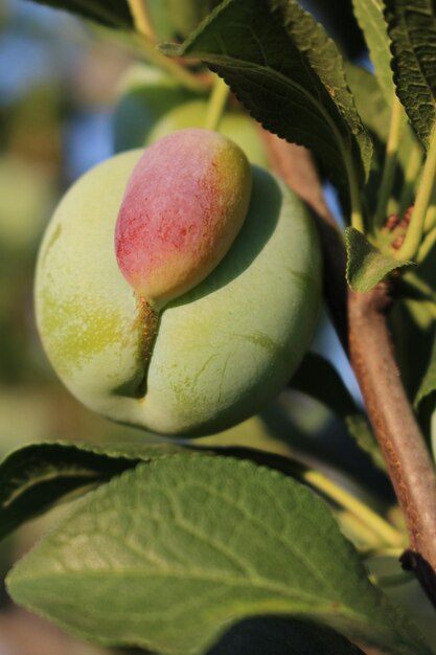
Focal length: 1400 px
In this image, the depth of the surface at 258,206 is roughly 204 mm.
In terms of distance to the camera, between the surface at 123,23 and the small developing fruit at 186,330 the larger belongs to the surface at 123,23.
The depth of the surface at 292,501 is 176 mm.
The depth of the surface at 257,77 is 190 mm.
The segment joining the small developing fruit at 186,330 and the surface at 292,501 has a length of 31 mm.
